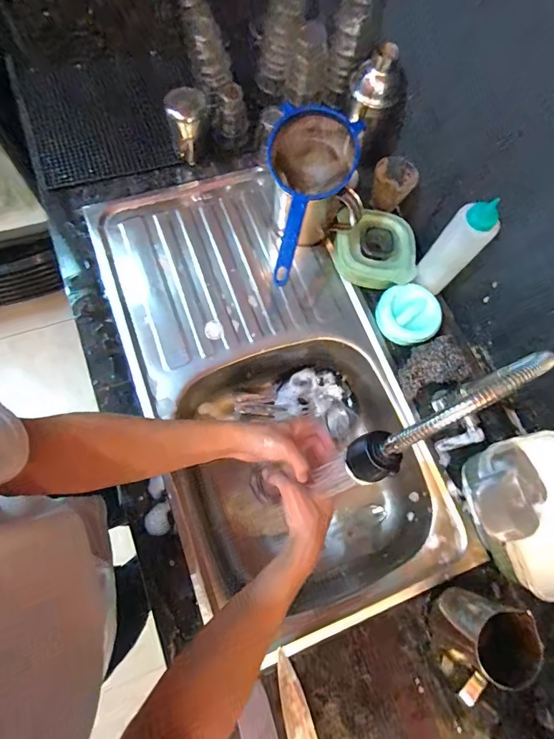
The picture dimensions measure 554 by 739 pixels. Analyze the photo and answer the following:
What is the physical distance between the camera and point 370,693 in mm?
533

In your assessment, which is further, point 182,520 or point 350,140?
point 350,140

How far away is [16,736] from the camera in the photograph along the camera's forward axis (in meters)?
0.257

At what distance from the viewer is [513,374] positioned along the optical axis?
347 millimetres

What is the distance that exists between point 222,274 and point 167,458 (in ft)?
1.155

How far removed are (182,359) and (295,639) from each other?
0.421m

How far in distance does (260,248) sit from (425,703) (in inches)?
30.30

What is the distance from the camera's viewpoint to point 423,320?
0.670 meters

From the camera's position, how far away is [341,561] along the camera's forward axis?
26.39 inches

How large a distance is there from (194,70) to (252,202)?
23.1 centimetres

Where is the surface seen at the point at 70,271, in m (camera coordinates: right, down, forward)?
(-0.340, -0.162, 0.676)

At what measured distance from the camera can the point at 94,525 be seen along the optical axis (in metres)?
0.582

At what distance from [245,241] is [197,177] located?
143 mm

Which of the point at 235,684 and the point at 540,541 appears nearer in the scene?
the point at 235,684

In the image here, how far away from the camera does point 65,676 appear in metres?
0.341

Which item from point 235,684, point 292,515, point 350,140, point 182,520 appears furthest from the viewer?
point 350,140

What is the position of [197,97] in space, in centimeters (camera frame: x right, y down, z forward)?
(-13.5, -46.3, 70.0)

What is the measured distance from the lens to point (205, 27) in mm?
660

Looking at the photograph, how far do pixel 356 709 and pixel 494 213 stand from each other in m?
0.669

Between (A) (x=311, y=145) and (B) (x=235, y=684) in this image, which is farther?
(A) (x=311, y=145)

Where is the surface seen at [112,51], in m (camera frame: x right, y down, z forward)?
(-0.332, -0.638, 0.826)

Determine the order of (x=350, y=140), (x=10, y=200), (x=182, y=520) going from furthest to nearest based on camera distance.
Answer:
(x=10, y=200), (x=350, y=140), (x=182, y=520)

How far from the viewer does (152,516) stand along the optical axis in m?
0.566
